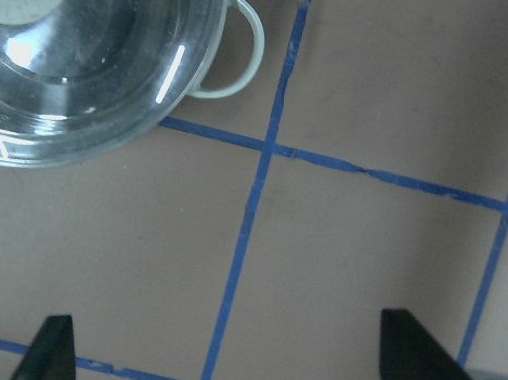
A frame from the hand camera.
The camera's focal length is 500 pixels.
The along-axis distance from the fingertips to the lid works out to 10in.
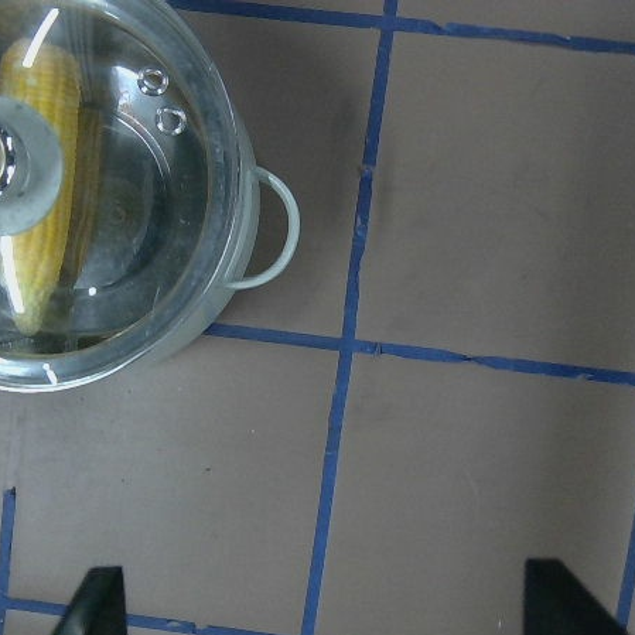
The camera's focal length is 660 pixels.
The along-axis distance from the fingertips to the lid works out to 7in.
